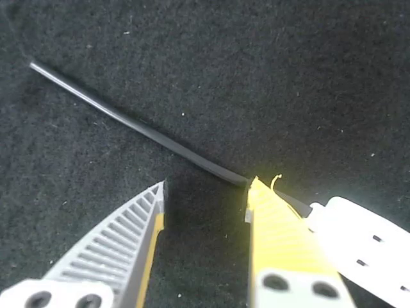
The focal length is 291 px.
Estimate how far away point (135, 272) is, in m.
0.076
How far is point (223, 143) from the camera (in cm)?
12.8
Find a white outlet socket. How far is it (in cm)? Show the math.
Pixel: (365, 237)
Edges: (346, 278), (383, 218)
Size in the image = sqrt((383 - 346)^2 + (278 - 218)^2) = 70 px
True size: about 2.8 cm
Distance = focal length * true size / size in the image = 291 * 2.8 / 70 = 11.6 cm
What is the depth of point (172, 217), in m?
0.129
